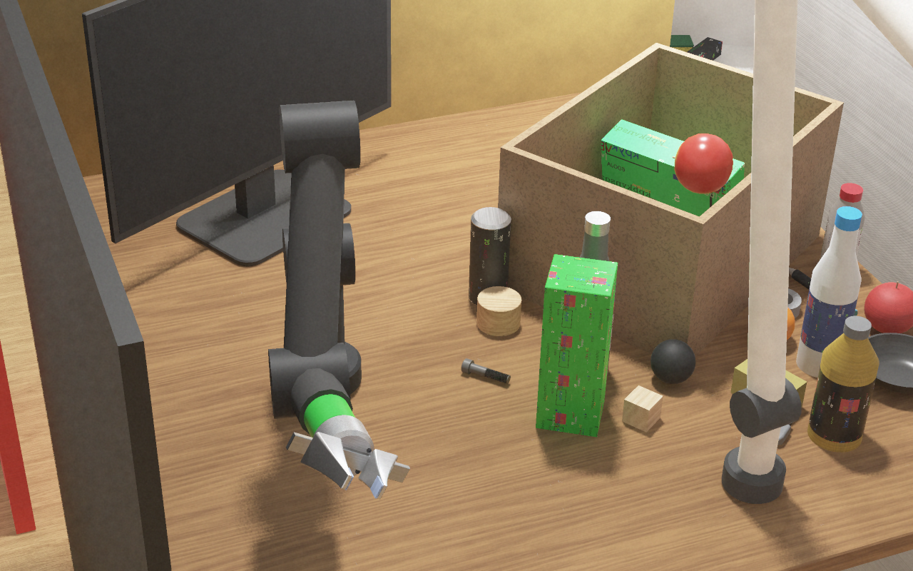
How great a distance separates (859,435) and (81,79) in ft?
3.986

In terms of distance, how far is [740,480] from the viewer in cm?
173.0

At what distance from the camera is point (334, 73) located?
2.210 metres

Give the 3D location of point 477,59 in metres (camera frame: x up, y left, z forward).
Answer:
(0.368, -0.034, 2.464)

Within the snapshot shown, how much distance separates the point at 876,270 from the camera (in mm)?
2483

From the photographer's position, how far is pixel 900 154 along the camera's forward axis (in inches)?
93.00

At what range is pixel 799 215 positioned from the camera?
2113mm

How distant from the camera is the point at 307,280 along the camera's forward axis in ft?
5.217

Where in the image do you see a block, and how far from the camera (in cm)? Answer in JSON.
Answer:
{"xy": [642, 408], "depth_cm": 183.1}

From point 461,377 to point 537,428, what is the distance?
0.442 feet

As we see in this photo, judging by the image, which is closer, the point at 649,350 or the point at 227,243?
the point at 649,350

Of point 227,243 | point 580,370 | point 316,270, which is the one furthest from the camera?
point 227,243

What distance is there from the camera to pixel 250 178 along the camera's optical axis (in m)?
2.176

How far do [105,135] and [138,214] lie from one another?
0.139 meters

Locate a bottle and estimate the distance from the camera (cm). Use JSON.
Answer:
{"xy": [831, 292], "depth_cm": 186.7}

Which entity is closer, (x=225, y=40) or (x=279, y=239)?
(x=225, y=40)

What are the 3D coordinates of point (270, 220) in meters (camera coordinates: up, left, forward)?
(0.095, 0.271, 2.205)

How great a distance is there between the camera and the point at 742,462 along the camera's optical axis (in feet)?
5.700

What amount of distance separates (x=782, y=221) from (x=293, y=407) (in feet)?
1.788
